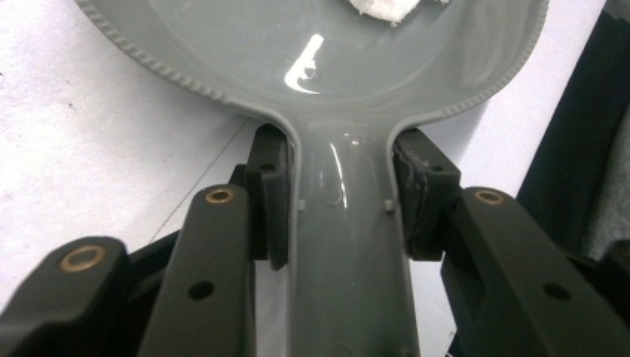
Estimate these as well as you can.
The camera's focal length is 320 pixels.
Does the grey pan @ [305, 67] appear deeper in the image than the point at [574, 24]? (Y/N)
N
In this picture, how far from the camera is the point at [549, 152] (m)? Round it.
0.21 m
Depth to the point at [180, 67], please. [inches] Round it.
4 in
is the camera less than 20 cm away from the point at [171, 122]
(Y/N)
Y
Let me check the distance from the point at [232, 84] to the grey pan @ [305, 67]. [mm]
28 mm
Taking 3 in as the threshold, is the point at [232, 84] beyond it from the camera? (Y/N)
Y
